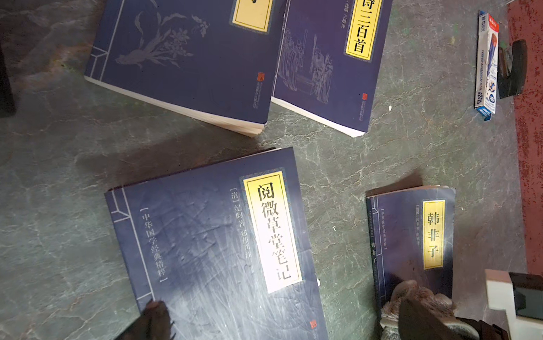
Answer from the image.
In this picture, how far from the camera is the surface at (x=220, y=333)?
6.9in

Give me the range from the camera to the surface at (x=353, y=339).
10.7in

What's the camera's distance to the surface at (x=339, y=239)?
10.7in

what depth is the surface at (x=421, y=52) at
14.6in

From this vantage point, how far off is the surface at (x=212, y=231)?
6.8in

